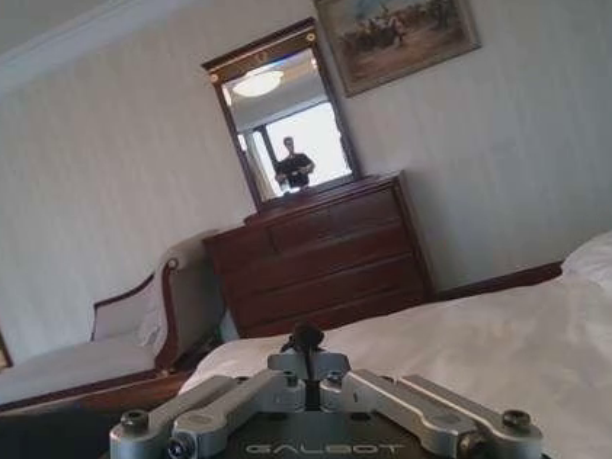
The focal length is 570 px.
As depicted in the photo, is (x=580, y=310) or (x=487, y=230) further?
(x=487, y=230)

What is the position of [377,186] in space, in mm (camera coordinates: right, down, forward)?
(365, -221, 2974)

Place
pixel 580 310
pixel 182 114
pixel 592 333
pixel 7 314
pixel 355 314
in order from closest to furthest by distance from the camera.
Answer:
pixel 592 333
pixel 580 310
pixel 355 314
pixel 182 114
pixel 7 314

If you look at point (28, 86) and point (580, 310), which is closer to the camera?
point (580, 310)

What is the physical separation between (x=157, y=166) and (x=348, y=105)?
4.309ft

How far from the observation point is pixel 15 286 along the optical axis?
4145mm

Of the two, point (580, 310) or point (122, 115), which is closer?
point (580, 310)

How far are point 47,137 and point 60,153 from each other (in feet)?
0.48

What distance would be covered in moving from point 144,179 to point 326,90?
135.3cm

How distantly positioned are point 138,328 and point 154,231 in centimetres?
65.9

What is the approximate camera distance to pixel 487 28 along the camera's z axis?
318.0 centimetres

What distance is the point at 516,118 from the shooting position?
10.596 feet

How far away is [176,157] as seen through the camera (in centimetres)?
369.4

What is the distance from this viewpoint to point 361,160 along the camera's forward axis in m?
3.45

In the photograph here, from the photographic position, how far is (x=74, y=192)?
390.0 centimetres

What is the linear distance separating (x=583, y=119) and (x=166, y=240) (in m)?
2.62

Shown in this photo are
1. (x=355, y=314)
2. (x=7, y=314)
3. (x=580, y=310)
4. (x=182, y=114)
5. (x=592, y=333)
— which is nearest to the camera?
(x=592, y=333)

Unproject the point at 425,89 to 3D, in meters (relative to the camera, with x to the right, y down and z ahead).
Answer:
(0.680, -0.804, 3.303)

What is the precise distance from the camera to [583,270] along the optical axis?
1.39 metres

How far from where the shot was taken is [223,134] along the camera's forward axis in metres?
3.60

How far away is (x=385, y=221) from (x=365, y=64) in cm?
98.1

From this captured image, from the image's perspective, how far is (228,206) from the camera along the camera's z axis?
3.68m

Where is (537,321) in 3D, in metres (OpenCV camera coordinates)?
(0.479, 0.193, 1.203)
